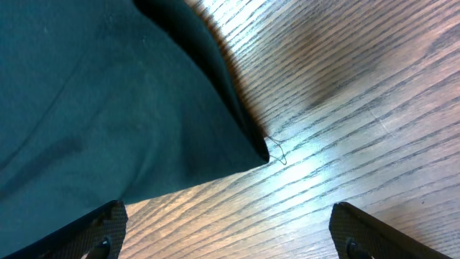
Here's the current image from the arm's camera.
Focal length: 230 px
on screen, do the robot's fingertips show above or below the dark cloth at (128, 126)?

below

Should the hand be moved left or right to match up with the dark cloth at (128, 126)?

left

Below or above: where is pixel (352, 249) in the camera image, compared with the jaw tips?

below

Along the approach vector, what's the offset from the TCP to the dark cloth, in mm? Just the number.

66

